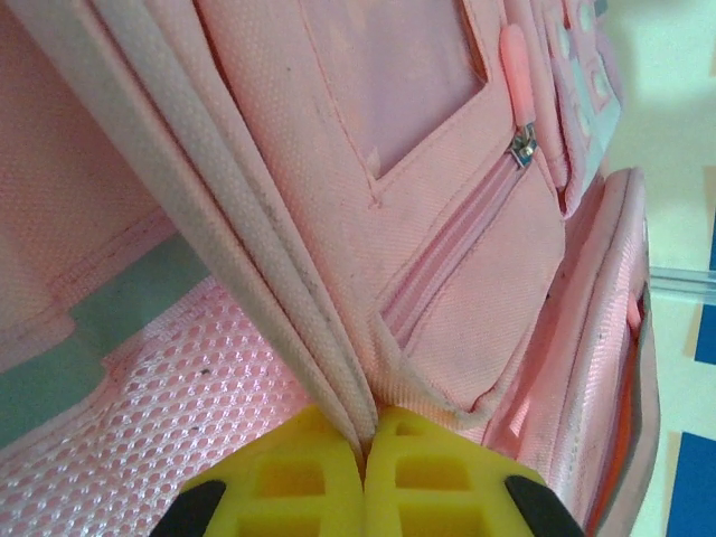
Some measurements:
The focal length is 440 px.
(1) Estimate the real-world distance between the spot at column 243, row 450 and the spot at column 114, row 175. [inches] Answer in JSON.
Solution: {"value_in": 2.1}
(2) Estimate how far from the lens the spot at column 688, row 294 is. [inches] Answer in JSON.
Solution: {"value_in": 27.9}
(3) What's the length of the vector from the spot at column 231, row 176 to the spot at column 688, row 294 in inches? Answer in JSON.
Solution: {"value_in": 33.6}
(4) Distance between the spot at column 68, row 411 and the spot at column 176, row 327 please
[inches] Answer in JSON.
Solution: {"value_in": 1.0}
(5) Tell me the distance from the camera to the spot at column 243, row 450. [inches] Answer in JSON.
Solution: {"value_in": 2.9}
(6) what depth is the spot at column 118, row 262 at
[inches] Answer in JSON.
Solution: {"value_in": 3.3}
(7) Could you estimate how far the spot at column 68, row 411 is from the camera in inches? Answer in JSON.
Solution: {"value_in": 3.2}
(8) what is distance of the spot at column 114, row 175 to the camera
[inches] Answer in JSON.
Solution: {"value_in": 3.2}
